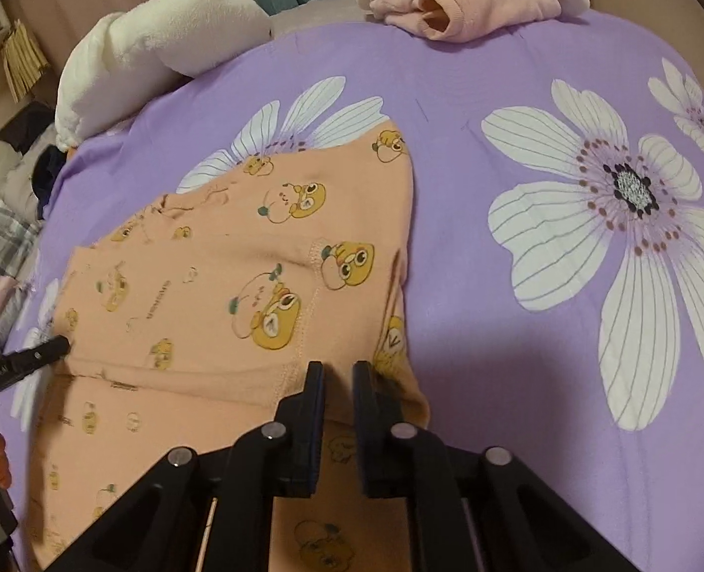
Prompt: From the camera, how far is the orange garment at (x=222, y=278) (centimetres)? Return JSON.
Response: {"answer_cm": 17.3}

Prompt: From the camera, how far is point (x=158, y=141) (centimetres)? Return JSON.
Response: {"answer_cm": 34.0}

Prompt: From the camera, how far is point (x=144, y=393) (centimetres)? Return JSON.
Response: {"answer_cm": 14.5}

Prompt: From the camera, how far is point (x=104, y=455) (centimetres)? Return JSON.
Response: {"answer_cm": 12.5}

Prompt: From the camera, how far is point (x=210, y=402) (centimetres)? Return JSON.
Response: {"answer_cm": 13.2}

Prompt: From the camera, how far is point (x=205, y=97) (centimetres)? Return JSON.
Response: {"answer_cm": 32.0}

